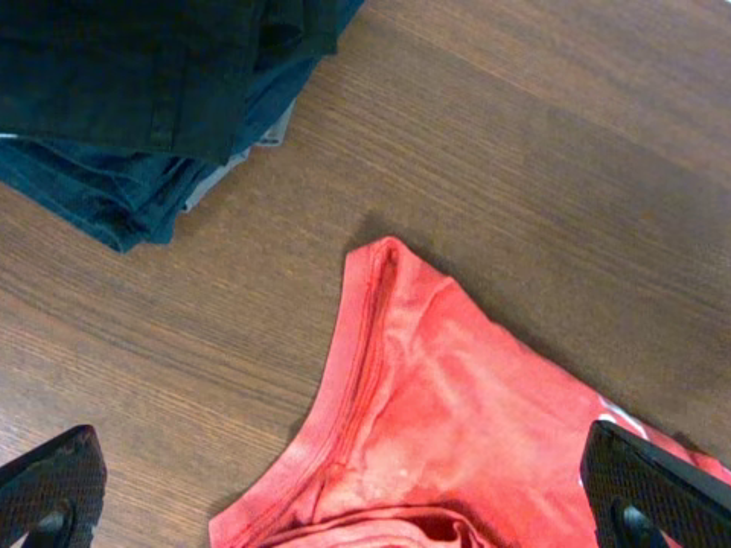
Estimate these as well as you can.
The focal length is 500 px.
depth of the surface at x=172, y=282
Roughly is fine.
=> 295 millimeters.
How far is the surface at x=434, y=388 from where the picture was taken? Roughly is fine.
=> 305 millimeters.
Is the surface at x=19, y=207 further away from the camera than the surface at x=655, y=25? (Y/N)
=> N.
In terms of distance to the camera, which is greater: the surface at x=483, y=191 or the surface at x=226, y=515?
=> The surface at x=483, y=191.
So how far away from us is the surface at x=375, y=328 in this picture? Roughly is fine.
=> 306 millimeters.
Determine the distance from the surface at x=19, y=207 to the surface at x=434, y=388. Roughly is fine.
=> 272 millimeters.
